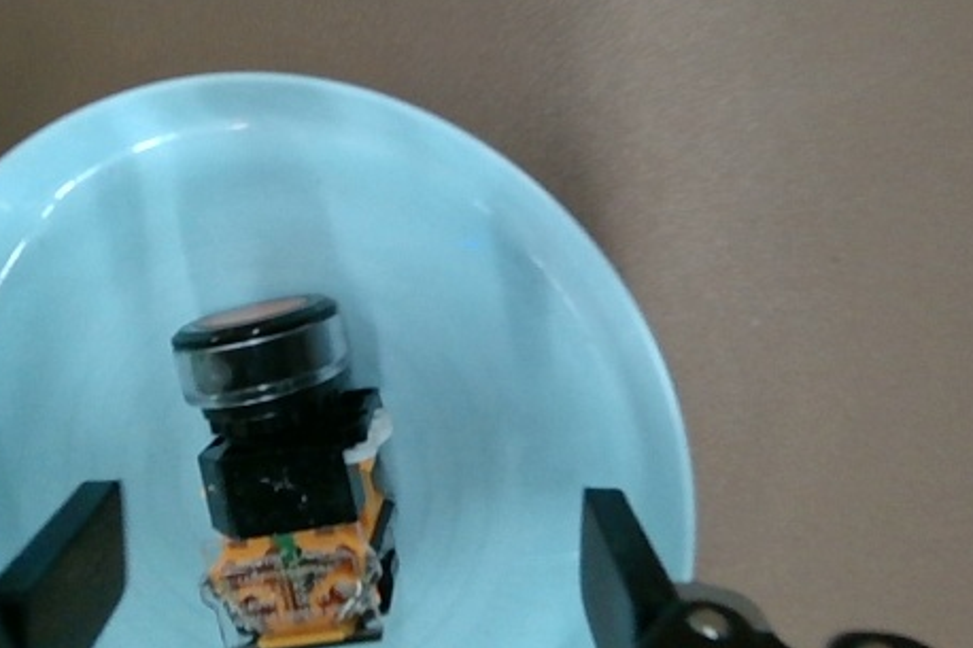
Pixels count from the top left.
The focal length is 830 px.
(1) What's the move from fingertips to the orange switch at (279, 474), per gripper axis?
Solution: left by 16 millimeters, then up by 8 millimeters, then back by 0 millimeters
